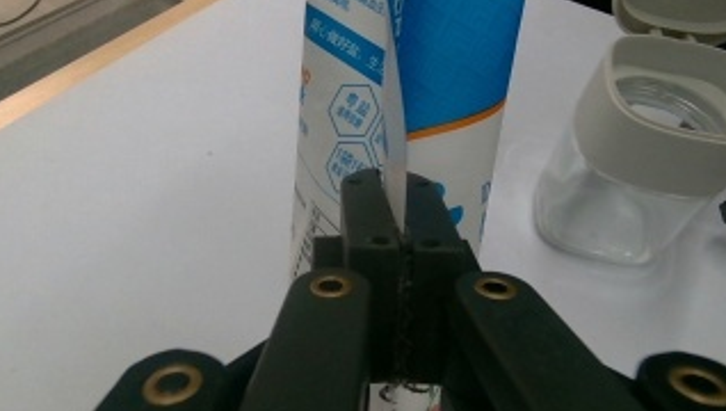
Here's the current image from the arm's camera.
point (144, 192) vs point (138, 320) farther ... point (144, 192)
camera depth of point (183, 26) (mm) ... 422
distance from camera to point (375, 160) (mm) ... 141
